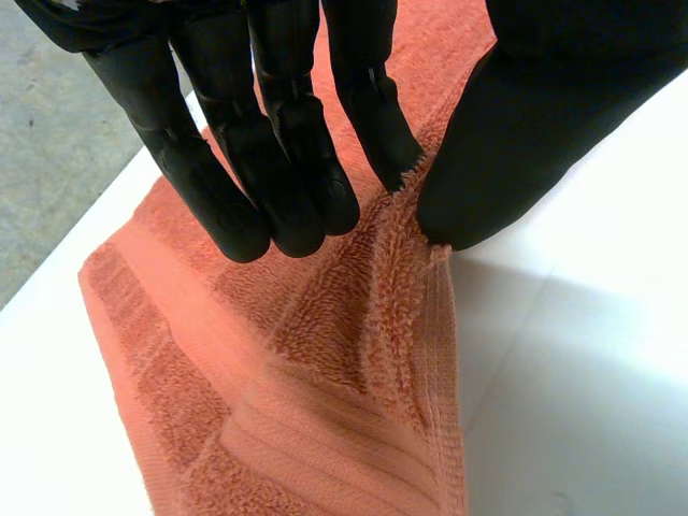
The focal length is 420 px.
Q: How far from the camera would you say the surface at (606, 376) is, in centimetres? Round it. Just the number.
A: 11
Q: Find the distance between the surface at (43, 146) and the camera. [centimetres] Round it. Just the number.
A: 48
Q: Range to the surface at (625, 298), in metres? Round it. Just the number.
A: 0.12
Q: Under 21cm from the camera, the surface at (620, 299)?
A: Yes
